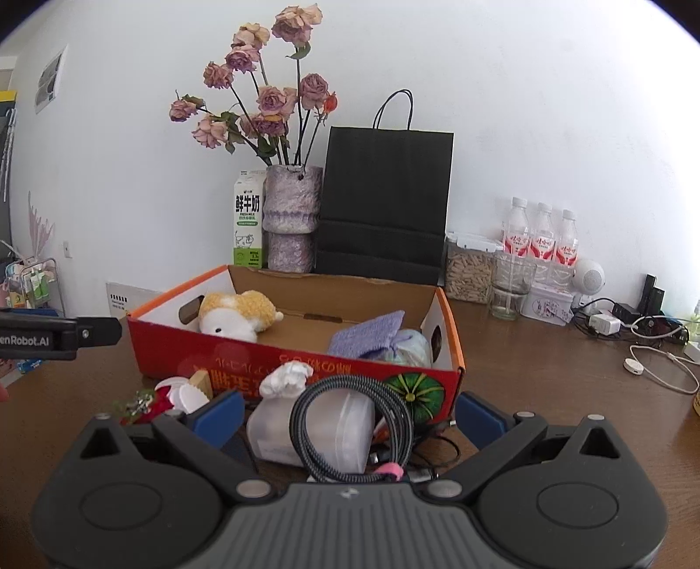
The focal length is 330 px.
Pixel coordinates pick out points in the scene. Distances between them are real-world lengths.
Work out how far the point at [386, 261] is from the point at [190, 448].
Somewhere around 23.5 in.
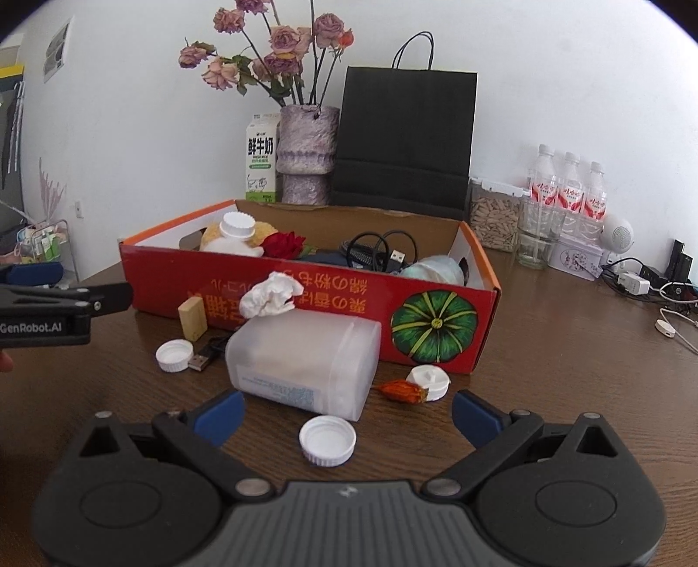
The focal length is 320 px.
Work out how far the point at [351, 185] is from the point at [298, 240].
Somewhere around 12.1 in.
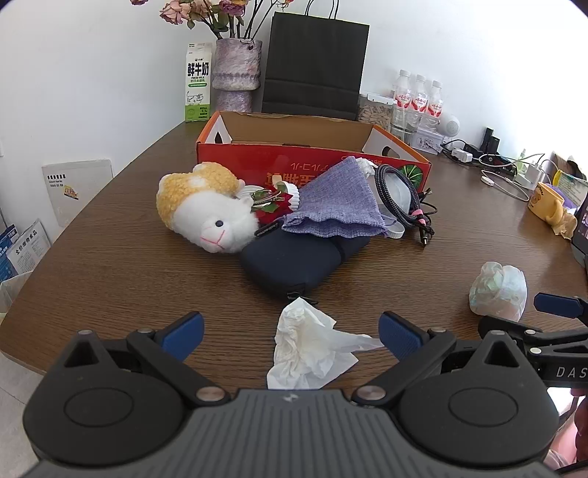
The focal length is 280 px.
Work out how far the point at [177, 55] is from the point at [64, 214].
Somewhere around 34.8 in.
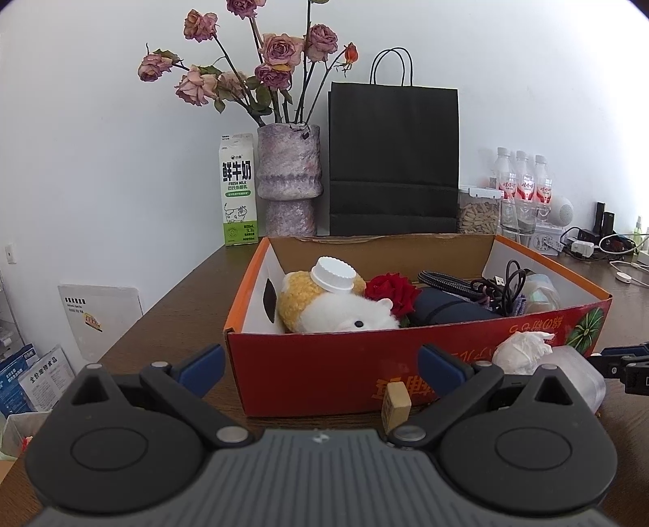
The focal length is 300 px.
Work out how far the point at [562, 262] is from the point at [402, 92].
Somewhere around 19.1 in.
